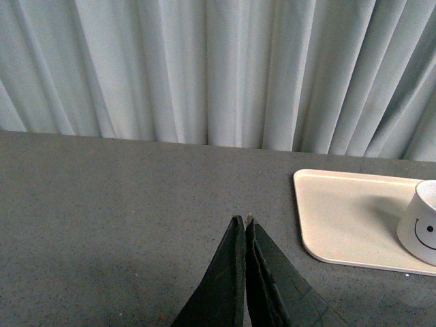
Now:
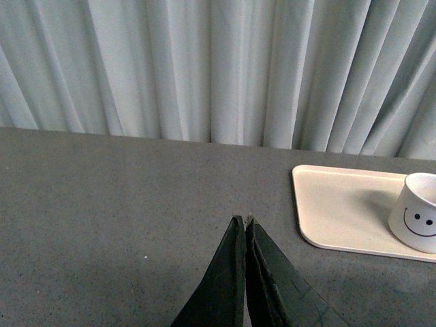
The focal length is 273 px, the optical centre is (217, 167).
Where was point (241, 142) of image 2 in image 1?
[239, 145]
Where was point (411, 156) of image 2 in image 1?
[417, 158]
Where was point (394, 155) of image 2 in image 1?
[399, 157]
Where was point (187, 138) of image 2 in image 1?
[183, 140]
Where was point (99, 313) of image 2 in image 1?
out of view
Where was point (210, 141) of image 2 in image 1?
[206, 143]
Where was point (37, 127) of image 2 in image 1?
[25, 130]
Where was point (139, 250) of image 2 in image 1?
[129, 266]
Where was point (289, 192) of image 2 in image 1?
[291, 199]
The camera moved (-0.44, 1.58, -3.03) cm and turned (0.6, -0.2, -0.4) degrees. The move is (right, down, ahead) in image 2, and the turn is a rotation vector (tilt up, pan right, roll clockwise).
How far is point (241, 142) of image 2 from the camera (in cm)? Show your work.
Same point in image 1: (239, 145)
Lens distortion: small
Without the rotation = (239, 145) rotated by (-0.6, 0.2, 0.4) degrees = (240, 148)
Parallax in y = 148 - 142 = 6 px, too small to triangulate
Depth by eye ≈ 68.8 cm
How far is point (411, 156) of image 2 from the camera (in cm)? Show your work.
Same point in image 1: (417, 158)
Lens distortion: small
Without the rotation = (417, 158) rotated by (-0.6, 0.2, 0.4) degrees = (418, 162)
Parallax in x = 418 - 411 = 7 px, too small to triangulate
Depth by eye ≈ 64.7 cm
